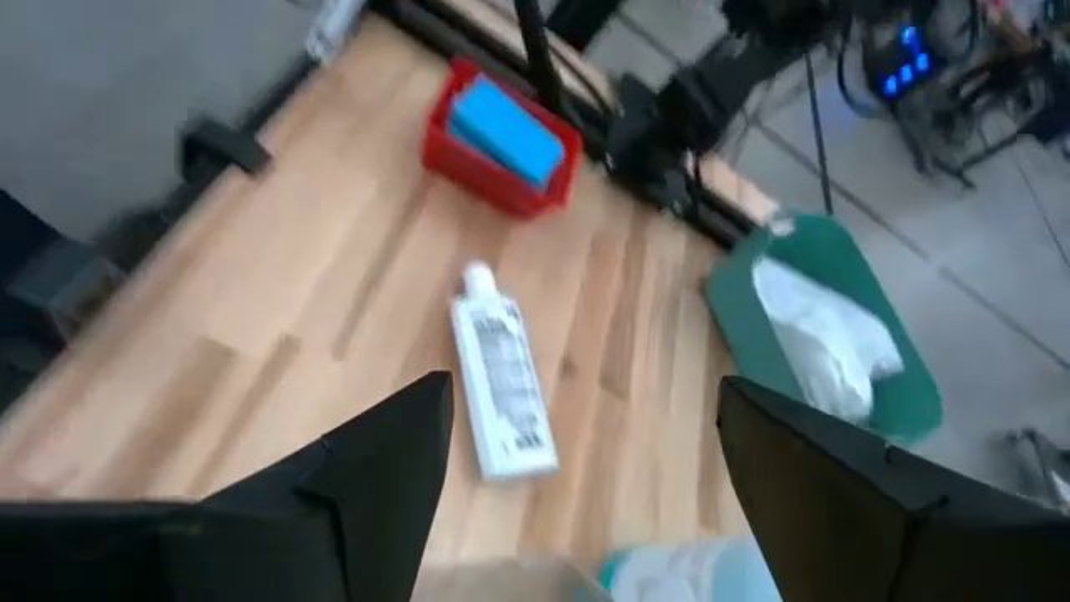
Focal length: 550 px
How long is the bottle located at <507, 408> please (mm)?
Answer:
Approx. 183 mm.
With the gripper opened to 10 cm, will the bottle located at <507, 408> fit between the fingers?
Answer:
Yes.
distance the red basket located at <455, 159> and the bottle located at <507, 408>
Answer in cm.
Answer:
Approx. 24.0 cm.
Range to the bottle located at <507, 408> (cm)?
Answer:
Approx. 42.2 cm.
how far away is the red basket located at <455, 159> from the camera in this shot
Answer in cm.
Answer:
Approx. 51.1 cm.
